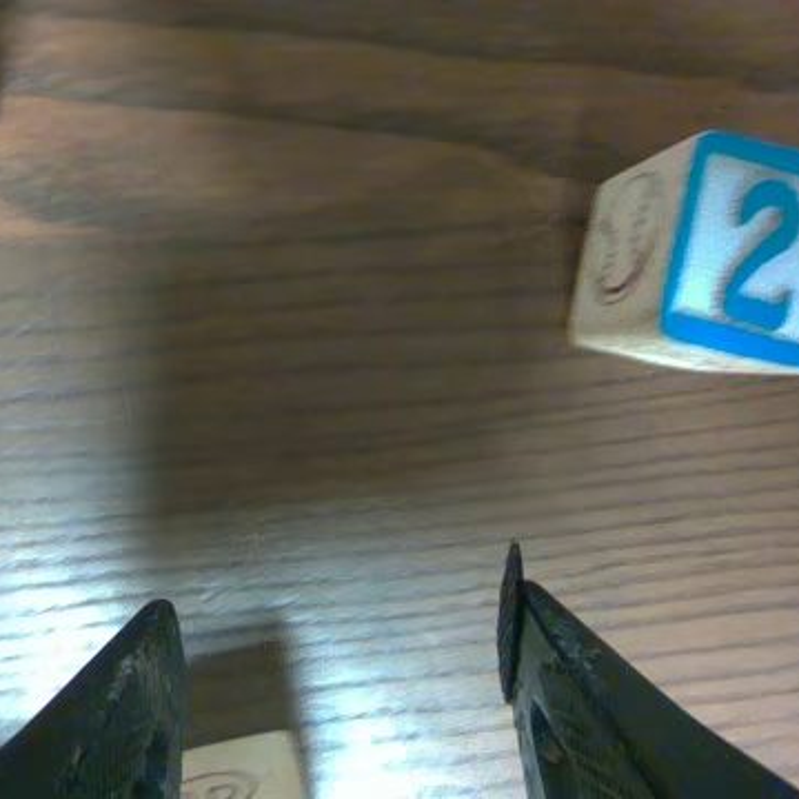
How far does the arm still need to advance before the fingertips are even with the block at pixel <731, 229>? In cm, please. 2.8 centimeters
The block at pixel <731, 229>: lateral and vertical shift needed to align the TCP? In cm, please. Right: 5.6 centimeters; up: 5.1 centimeters
